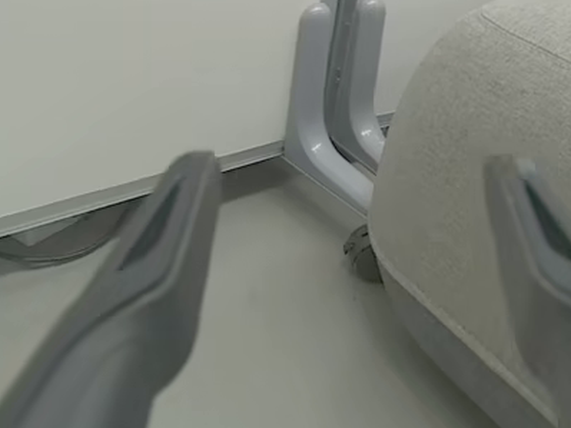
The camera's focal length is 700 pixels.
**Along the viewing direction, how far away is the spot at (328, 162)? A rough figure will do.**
about 0.78 m

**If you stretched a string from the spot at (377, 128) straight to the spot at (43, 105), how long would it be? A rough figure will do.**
about 0.39 m

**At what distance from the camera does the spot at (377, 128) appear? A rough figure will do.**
about 0.83 m

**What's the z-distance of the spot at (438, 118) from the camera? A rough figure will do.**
about 0.49 m

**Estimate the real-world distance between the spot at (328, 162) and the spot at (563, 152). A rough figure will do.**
about 0.40 m

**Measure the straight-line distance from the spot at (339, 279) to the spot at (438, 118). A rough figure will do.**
about 0.28 m

